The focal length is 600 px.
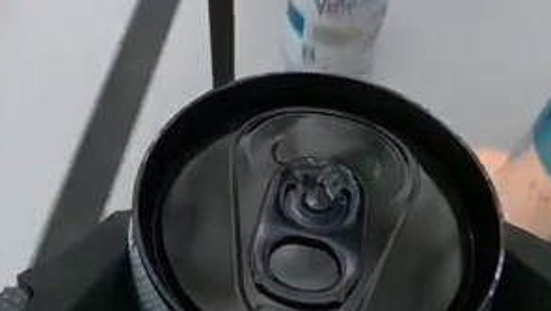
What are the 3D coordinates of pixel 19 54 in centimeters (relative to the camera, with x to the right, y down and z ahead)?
(-16.0, -6.3, 36.6)

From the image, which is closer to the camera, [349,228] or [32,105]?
[349,228]

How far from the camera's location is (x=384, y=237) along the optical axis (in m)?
0.089

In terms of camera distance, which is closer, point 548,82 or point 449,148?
point 449,148

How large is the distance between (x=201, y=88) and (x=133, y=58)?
219mm

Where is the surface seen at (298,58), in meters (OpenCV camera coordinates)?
(0.013, -0.058, 0.365)

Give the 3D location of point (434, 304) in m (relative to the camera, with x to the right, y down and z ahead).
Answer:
(0.022, 0.021, 0.085)

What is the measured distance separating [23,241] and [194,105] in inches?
9.66

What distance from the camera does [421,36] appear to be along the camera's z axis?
39.1 cm

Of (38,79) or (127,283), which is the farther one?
(38,79)

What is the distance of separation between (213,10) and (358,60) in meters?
0.137

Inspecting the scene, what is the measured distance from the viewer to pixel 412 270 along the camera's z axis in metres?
0.087

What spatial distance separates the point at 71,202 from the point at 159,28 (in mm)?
51

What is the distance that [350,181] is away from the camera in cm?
9.3

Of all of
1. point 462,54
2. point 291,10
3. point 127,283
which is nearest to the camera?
point 127,283

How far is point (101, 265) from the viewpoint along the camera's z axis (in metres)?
0.084

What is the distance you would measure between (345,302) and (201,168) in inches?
1.13

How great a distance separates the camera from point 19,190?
31.6 cm

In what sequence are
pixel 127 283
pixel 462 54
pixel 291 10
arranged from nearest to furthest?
1. pixel 127 283
2. pixel 291 10
3. pixel 462 54

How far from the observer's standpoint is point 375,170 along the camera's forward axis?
95 millimetres

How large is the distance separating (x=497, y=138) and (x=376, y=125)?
0.905 ft

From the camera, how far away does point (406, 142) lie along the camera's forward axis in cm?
9.9

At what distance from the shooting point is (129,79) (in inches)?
5.46
